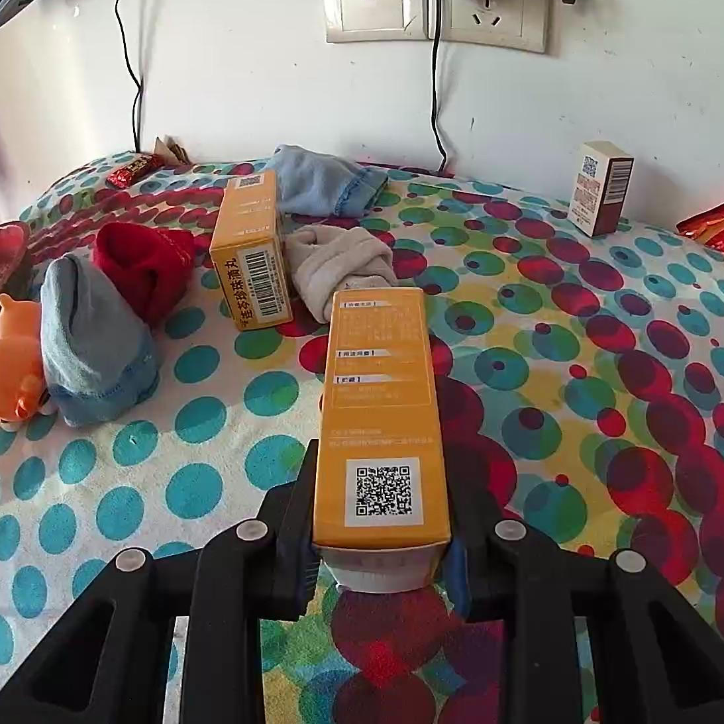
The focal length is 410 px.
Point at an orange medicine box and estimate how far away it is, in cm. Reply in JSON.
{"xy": [382, 523], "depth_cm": 7.6}
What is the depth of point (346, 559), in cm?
7.9
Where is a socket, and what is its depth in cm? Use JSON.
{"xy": [379, 2], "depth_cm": 22.0}
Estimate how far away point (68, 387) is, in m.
0.142
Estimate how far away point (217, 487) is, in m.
0.141
